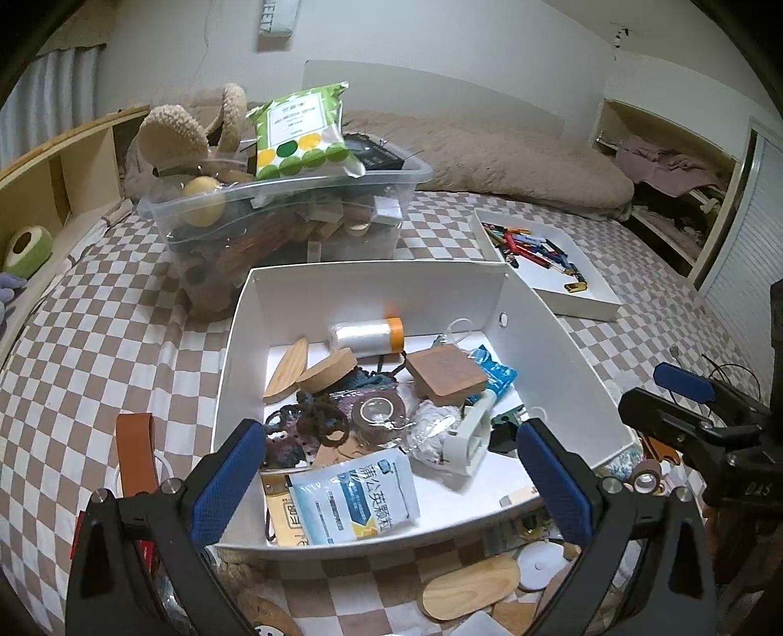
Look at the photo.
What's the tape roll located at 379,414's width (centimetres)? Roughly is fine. Close to 5 cm.
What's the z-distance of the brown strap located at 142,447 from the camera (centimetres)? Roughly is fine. Depth: 21 cm.
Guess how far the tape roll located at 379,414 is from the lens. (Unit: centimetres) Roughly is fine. Around 26 cm.
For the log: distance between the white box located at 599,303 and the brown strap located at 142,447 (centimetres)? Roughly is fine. They're about 73 cm apart.
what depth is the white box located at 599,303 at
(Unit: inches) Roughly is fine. Its depth is about 19 in.
